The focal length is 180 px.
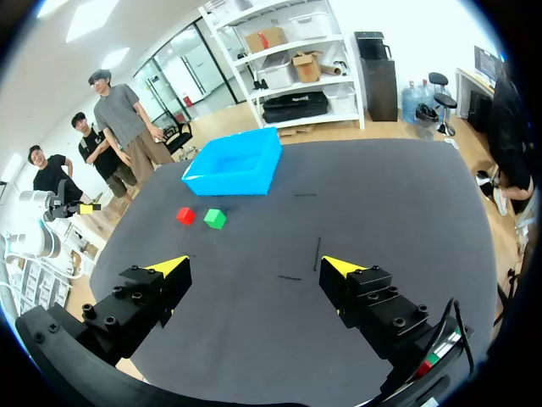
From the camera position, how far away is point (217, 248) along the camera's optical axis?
1.122 ft

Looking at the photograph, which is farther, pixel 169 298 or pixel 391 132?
pixel 391 132

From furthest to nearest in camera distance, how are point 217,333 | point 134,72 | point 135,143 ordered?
point 134,72
point 135,143
point 217,333

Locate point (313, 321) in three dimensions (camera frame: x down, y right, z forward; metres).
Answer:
(0.169, 0.071, 0.194)

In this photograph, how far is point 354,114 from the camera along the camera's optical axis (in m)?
1.46

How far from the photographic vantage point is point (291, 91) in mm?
1793

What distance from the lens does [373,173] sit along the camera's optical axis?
12.26 inches

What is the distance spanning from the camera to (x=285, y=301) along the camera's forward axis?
0.23 m

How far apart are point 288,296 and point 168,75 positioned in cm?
458.7

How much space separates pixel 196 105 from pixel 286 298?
172.52 inches

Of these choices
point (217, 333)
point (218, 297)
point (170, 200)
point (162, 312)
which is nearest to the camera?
point (162, 312)

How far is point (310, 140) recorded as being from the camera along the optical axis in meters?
1.67

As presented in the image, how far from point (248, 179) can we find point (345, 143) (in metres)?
0.26

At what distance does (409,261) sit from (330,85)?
1960 mm

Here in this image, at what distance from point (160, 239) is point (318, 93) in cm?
194.1

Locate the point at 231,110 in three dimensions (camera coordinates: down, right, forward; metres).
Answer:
(-1.722, -0.589, 3.226)

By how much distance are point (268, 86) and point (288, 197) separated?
152.9cm

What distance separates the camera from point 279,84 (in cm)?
141.1

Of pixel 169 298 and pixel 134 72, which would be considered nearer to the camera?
pixel 169 298

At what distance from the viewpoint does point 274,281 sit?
0.26m

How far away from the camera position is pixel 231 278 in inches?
11.29

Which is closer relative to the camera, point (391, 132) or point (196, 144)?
point (391, 132)

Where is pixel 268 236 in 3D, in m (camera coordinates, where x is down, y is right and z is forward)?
(0.070, 0.013, 0.316)
